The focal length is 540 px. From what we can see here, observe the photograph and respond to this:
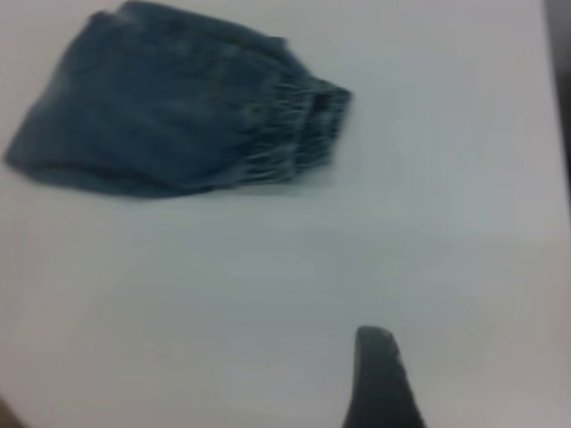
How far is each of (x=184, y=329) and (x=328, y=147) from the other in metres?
0.221

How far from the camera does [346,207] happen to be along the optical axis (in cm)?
49.2

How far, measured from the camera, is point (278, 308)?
43.7cm

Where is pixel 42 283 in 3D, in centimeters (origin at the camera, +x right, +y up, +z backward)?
(-19.9, -5.4, -45.7)

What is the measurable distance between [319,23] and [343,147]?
18.4 cm

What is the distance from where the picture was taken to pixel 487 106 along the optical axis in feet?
1.825

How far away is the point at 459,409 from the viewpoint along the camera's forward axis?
39.8 cm

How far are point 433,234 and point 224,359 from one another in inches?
8.22

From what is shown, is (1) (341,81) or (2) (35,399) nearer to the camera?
(2) (35,399)

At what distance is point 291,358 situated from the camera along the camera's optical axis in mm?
416

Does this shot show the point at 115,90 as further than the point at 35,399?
Yes

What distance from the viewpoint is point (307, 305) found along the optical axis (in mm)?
439

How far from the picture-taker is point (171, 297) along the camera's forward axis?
0.446m

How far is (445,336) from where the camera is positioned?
1.399 ft

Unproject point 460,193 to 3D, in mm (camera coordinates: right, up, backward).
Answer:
(165, 23, -500)

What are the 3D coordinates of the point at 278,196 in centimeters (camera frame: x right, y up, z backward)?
(-0.2, 2.1, -49.9)

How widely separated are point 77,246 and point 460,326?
1.075ft

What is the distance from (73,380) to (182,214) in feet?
0.534

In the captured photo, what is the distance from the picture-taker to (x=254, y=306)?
439 mm

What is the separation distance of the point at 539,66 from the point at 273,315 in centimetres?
40.0
